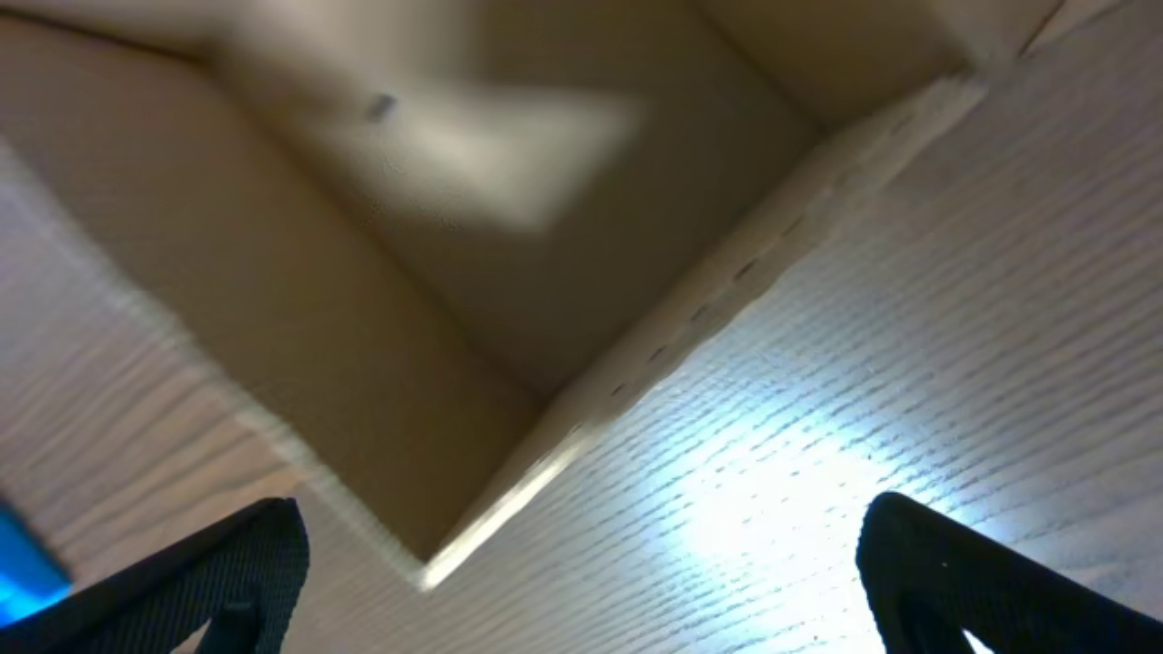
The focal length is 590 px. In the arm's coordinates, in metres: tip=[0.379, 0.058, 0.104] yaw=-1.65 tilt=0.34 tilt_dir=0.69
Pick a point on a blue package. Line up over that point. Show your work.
Blue package: pixel (33, 582)
Where the gripper would land: (657, 364)
Error right in the picture ≈ -0.301 m
Error up in the picture ≈ -0.126 m
Picture right, in the arm's axes = (cos(yaw), sin(yaw)) = (cos(-1.65), sin(-1.65)) = (-0.079, -0.997)
Picture up, in the arm's axes = (-sin(yaw), cos(yaw)) = (0.997, -0.079)
Move = error right * picture right + error up * picture up = -0.301 * (-0.079, -0.997) + (-0.126) * (0.997, -0.079) = (-0.102, 0.310) m
Target = tip + move = (0.379, 0.058) + (-0.102, 0.310) = (0.277, 0.368) m
Length of the move = sqrt((-0.102)^2 + 0.310^2) = 0.326 m
Lined up to begin with (within 0.02 m)? 0.326 >= 0.02, so no
